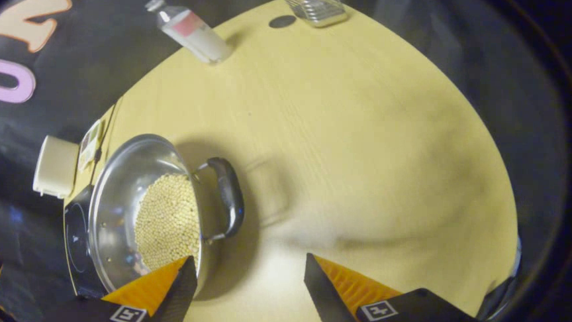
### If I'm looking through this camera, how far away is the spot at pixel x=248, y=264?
In this image, the depth of the spot at pixel x=248, y=264 is roughly 0.209 m.

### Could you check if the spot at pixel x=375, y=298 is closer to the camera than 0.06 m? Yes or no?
No

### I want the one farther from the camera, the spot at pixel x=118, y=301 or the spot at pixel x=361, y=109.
Of the spot at pixel x=118, y=301 and the spot at pixel x=361, y=109, the camera is farther from the spot at pixel x=361, y=109.

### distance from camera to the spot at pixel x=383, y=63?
In this image, the depth of the spot at pixel x=383, y=63 is roughly 0.244 m.

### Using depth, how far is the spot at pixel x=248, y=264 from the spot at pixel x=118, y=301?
The spot at pixel x=248, y=264 and the spot at pixel x=118, y=301 are 0.169 m apart.

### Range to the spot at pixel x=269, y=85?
In this image, the depth of the spot at pixel x=269, y=85 is roughly 0.290 m.

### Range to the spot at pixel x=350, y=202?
The camera depth at the spot at pixel x=350, y=202 is 0.201 m.

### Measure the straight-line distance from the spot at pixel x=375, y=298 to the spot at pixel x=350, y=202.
The estimated distance from the spot at pixel x=350, y=202 to the spot at pixel x=375, y=298 is 0.128 m.

